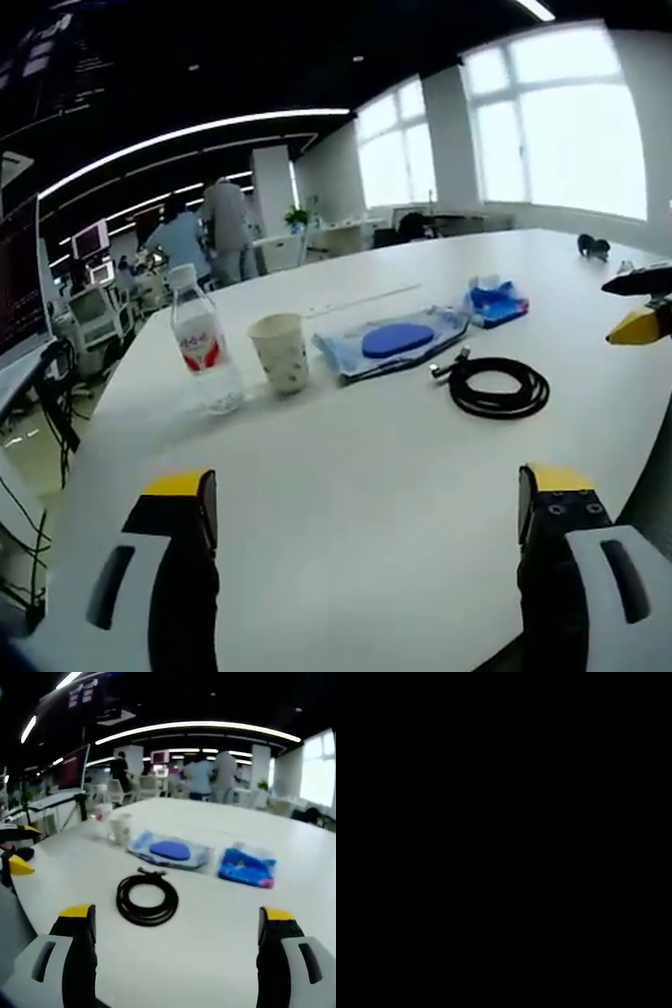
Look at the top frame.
(1) how wide the paper cup at <281, 350> is (cm)? Answer in JSON.
Solution: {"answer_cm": 5.7}
(2) Please compare the blue packet at <495, 299> and the paper cup at <281, 350> and say which is nearer to the camera. Answer in JSON.
Solution: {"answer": "paper cup"}
(3) The white table at <358, 476> — depth (cm)? Answer in JSON.
Solution: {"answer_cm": 22.8}
(4) Please, the length of the paper cup at <281, 350> (cm)? Answer in JSON.
Solution: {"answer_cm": 10.0}
